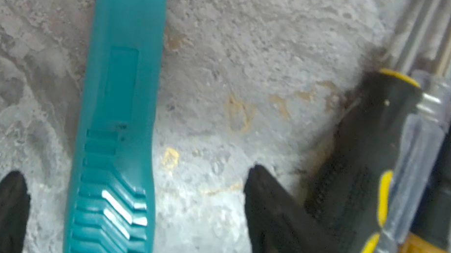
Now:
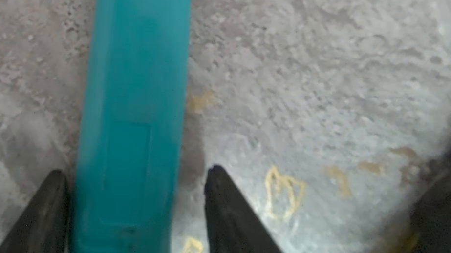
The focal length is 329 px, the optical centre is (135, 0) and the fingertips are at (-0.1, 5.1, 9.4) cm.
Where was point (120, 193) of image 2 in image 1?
[116, 99]
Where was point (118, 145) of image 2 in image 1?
[115, 64]
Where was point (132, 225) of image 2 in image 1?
[124, 123]
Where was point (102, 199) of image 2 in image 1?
[104, 103]
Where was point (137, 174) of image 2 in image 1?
[129, 85]
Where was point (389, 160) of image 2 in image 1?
[316, 90]
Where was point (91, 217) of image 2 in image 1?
[95, 116]
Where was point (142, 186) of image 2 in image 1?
[132, 95]
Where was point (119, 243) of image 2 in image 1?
[114, 135]
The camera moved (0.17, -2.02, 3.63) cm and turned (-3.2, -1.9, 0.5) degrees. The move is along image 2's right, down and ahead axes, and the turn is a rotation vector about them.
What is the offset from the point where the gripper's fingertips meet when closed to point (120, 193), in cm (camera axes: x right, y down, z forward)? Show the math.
In image 1: (116, 99)
Lens distortion: small
Corrected for the turn = (116, 99) rotated by (3.2, 1.9, -0.5) degrees = (128, 79)
Parallax in y = 79 - 193 = -114 px
Pixels from centre = 79 - 0 = 79 px
Depth = (focal length * move down - pixels from centre * move ahead) / parallax = (329 * (-2.02) - 79 * 3.63) / (-114) = (-664.58 - 286.77) / (-114) = -951.35 / (-114) = 8.3 cm
Right of the camera ~ -0.4 cm
Down from the camera ~ 4.6 cm
From the fingertips = (right, down, depth) - fingertips = (-0.4, 4.6, 8.3) - (-0.1, 5.1, 9.4) = (-0.3, -0.5, -1.1) cm
Between the fingers? yes
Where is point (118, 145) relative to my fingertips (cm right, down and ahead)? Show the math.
In image 1: (115, 64)
Lens distortion: small
Corrected for the turn = (115, 64) rotated by (3.2, 1.9, -0.5) degrees = (127, 45)
Parallax in y = 45 - 145 = -100 px
Pixels from centre = 45 - 0 = 45 px
Depth = (focal length * move down - pixels from centre * move ahead) / parallax = (329 * (-2.02) - 45 * 3.63) / (-100) = (-664.58 - 163.35) / (-100) = -827.93 / (-100) = 8.3 cm
Right of the camera ~ -0.4 cm
Down from the camera ~ 3.4 cm
From the fingertips = (right, down, depth) - fingertips = (-0.4, 3.4, 8.3) - (-0.1, 5.1, 9.4) = (-0.3, -1.7, -1.1) cm
Between the fingers? no
